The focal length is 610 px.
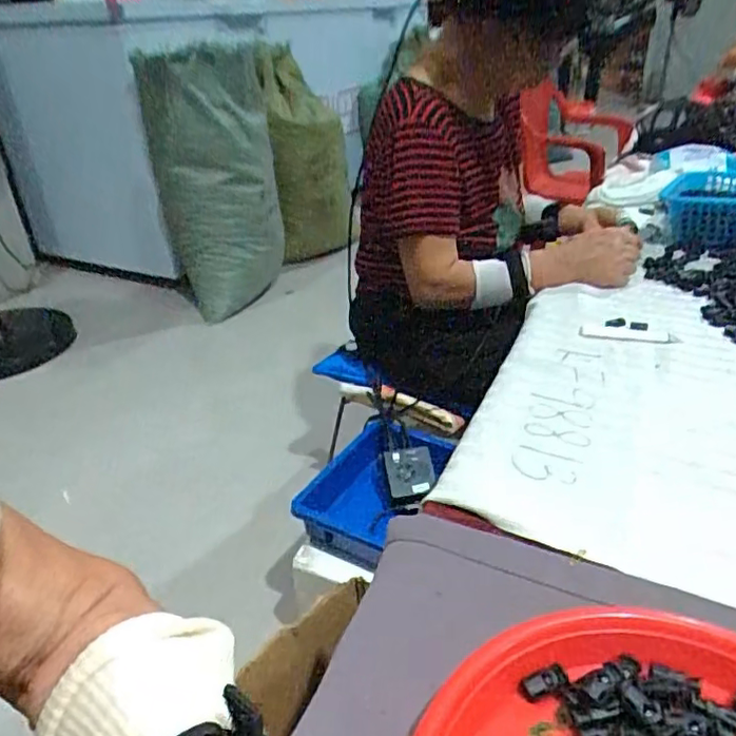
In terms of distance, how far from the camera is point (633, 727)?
31.8cm

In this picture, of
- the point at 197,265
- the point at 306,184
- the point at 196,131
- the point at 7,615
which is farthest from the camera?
the point at 306,184

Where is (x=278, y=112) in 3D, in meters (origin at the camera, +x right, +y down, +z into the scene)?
(-0.318, -0.912, 2.173)

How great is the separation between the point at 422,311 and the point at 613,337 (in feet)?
1.15

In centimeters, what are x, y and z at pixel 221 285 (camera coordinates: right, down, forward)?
(-50.1, -28.4, 209.2)

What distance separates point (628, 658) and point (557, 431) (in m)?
0.24

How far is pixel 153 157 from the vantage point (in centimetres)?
196.7

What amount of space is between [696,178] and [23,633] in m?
1.23

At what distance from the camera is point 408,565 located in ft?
1.45

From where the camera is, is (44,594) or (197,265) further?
(197,265)

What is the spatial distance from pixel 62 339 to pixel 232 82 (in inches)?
37.56

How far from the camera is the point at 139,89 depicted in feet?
5.92

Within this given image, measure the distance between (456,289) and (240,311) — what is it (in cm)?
124.9

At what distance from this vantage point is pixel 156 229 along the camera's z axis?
211.8 cm

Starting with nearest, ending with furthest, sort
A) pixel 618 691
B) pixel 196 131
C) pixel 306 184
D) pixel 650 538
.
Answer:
pixel 618 691 < pixel 650 538 < pixel 196 131 < pixel 306 184

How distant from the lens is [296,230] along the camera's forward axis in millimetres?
2647

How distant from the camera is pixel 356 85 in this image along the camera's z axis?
2244 mm

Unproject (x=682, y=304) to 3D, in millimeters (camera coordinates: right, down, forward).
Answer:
(417, -84, 807)

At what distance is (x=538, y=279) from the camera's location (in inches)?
34.82

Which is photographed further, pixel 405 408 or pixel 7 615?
pixel 405 408

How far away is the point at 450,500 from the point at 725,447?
0.26 meters

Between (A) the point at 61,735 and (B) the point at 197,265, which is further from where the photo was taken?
(B) the point at 197,265

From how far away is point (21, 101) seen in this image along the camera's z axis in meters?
2.08
